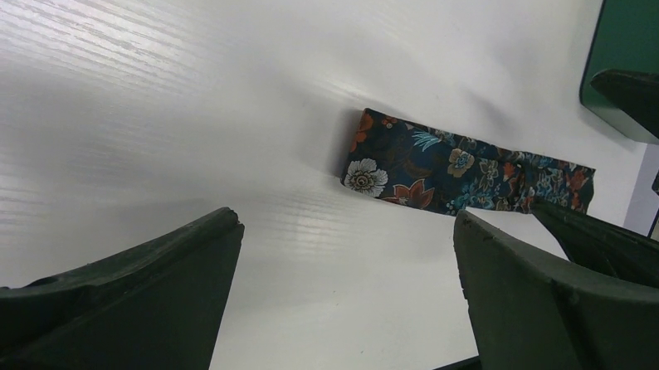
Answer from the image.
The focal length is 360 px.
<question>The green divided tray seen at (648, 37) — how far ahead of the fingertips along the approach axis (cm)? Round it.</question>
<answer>28 centimetres</answer>
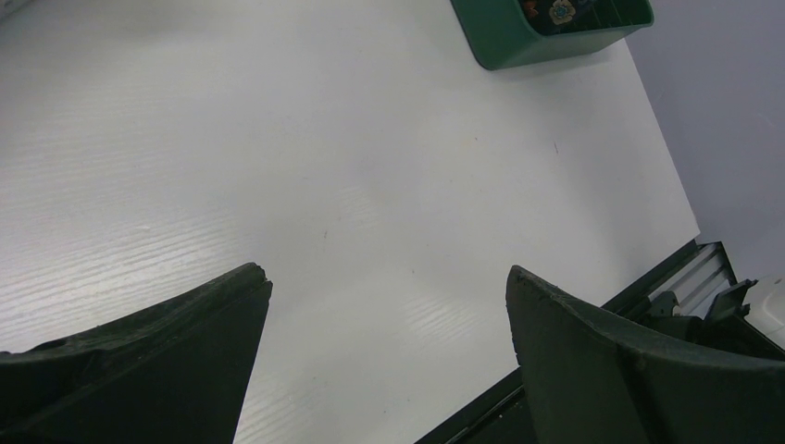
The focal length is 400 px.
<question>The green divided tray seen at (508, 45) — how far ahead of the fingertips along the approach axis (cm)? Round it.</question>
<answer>35 centimetres</answer>
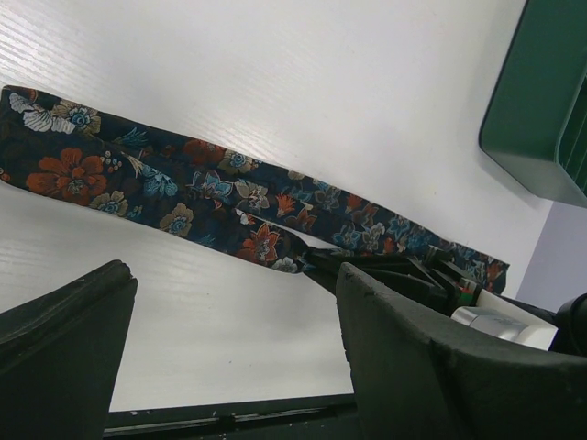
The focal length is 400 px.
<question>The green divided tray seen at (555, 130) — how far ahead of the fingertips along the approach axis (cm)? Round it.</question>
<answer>26 centimetres</answer>
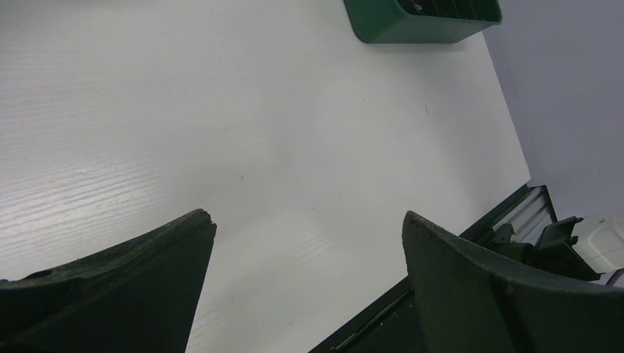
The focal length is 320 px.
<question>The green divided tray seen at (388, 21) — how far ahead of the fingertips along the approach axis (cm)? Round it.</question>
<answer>35 centimetres</answer>
